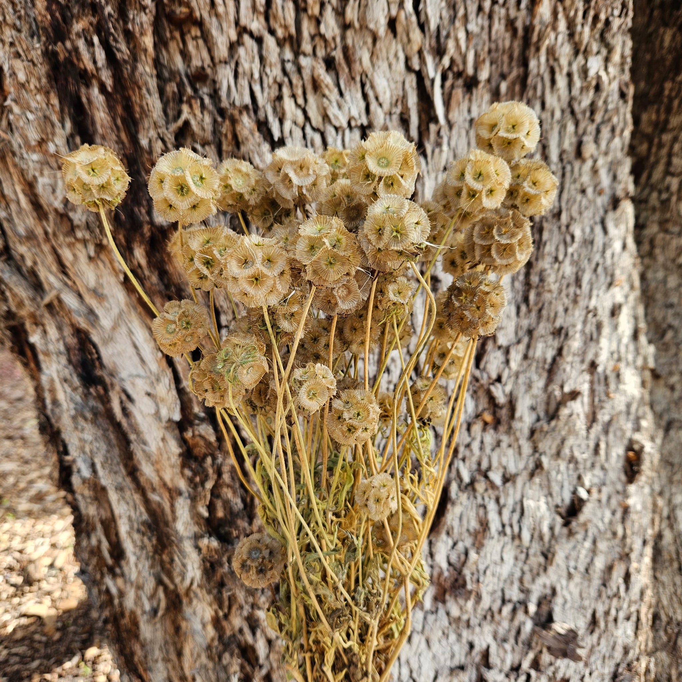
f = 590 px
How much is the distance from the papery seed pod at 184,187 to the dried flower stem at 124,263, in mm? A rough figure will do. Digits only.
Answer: 51
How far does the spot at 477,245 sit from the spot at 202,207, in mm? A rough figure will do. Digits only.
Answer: 124
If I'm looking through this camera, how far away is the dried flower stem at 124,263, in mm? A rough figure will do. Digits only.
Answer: 263
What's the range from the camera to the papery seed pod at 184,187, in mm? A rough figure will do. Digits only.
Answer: 237
